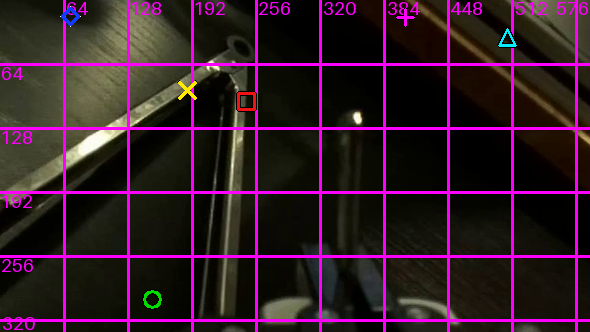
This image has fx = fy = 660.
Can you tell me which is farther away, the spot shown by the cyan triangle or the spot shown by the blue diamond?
the spot shown by the cyan triangle

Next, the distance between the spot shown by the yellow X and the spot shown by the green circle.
about 126 millimetres

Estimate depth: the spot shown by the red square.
about 403 millimetres

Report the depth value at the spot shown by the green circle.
about 261 millimetres

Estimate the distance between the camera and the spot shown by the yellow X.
about 346 millimetres

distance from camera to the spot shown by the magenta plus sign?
about 528 millimetres

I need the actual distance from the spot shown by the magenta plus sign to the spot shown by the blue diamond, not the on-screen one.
about 266 millimetres

